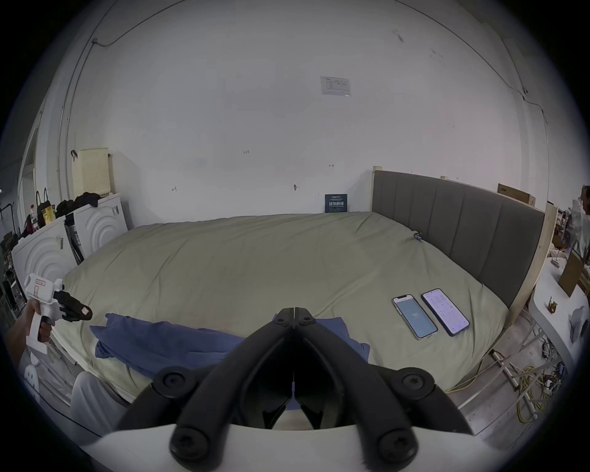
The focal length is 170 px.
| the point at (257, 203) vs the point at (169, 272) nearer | the point at (169, 272) |
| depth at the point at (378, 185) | 43 inches |
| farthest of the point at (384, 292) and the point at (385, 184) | the point at (385, 184) |
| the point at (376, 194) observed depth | 44 inches |
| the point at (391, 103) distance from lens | 39 inches |
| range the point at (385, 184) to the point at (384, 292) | 32 inches |
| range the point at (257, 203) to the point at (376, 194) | 34 inches |
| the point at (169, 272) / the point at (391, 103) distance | 71 inches |
